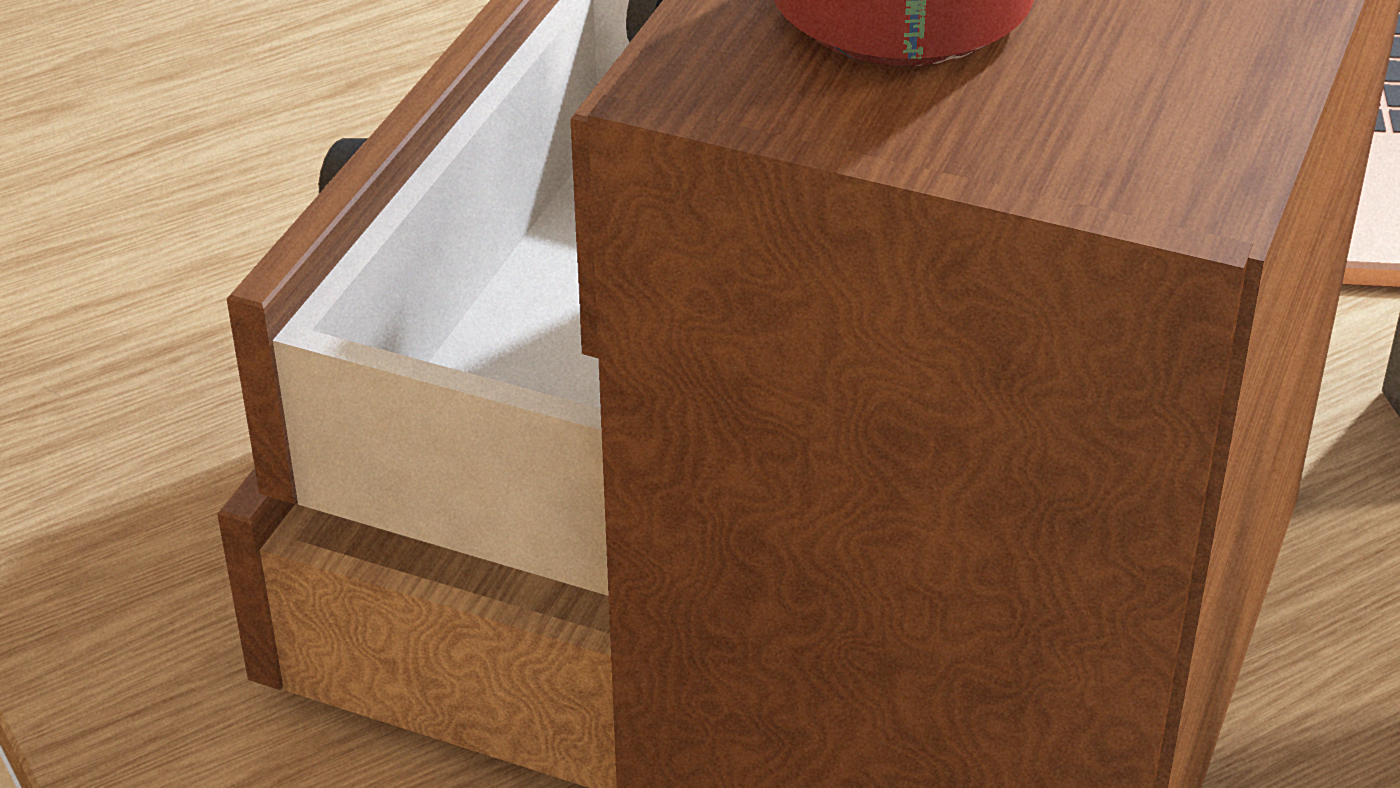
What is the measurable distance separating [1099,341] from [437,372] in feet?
0.68

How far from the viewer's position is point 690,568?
0.67 meters

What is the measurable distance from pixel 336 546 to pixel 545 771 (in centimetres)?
9.9

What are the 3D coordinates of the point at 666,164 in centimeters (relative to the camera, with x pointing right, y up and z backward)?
(-0.8, 5.4, -58.0)

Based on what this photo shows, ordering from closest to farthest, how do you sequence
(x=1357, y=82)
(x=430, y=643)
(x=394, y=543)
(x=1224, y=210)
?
(x=1224, y=210), (x=1357, y=82), (x=430, y=643), (x=394, y=543)

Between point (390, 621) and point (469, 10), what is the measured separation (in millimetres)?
446

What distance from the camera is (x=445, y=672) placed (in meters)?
0.76

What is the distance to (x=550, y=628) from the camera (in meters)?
0.74

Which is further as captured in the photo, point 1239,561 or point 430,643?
point 430,643

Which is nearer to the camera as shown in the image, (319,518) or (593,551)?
(593,551)

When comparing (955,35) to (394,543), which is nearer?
(955,35)

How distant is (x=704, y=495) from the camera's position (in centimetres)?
64.5

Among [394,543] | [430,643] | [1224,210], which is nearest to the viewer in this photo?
[1224,210]

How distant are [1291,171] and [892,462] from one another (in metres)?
0.12

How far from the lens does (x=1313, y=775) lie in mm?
786

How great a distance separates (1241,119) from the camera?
1.897 ft

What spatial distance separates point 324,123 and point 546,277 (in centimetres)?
28.0

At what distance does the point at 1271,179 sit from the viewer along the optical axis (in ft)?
1.84

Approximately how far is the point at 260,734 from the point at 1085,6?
367 mm

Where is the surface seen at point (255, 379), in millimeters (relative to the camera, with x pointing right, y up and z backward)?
(-128, 4, -709)

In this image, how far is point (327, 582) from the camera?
759 mm

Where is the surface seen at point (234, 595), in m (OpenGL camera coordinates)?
(-0.147, -0.063, -0.778)

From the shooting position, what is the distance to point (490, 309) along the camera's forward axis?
805 mm
